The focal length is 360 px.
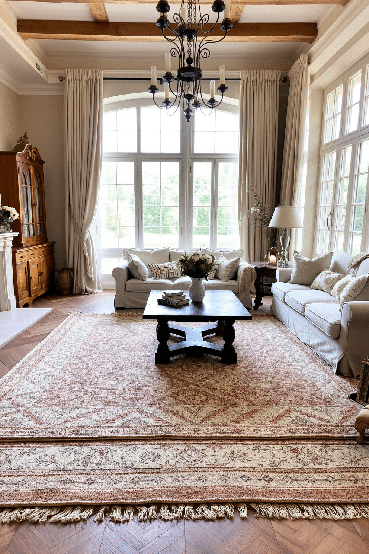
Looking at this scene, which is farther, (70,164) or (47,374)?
(70,164)

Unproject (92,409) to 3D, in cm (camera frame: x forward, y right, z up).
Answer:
(249, -64, -92)

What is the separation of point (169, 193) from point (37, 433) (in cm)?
506

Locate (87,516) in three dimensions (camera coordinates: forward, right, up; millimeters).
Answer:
(1618, -432, -1072)

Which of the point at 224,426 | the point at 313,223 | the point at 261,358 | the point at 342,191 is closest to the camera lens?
the point at 224,426

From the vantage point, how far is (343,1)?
13.1ft

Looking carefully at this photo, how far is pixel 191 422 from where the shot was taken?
234 cm

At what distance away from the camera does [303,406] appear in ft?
8.40

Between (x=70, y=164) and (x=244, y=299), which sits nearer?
(x=244, y=299)

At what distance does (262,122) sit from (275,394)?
15.8 ft

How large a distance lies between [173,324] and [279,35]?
4251 millimetres

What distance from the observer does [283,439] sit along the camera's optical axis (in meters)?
2.18

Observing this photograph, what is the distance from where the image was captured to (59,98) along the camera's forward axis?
616 centimetres

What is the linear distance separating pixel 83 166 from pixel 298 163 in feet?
11.4

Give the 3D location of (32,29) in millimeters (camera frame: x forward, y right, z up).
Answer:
(4938, -2076, 3372)

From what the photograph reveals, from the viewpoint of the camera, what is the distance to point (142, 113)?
6469 mm

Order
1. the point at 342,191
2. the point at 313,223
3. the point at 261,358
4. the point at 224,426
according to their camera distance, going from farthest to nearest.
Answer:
1. the point at 313,223
2. the point at 342,191
3. the point at 261,358
4. the point at 224,426

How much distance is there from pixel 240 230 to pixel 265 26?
9.69ft

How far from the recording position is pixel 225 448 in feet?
6.84

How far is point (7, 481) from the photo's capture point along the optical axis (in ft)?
5.95

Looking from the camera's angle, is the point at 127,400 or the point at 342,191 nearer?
the point at 127,400

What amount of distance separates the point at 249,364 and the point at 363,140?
2980 mm

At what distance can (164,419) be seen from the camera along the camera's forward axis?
238 centimetres
